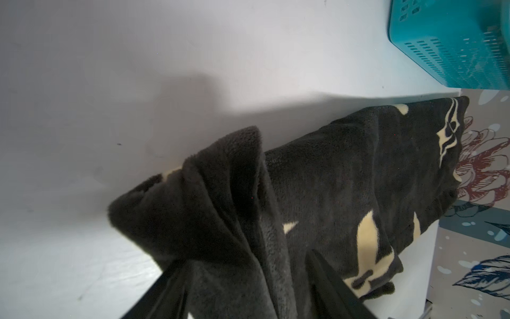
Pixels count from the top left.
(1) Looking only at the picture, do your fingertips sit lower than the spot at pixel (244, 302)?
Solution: no
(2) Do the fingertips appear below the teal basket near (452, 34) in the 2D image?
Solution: yes
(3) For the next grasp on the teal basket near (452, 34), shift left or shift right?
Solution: right
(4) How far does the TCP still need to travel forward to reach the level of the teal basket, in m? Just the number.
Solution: 0.177
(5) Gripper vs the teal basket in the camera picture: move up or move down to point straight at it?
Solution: up
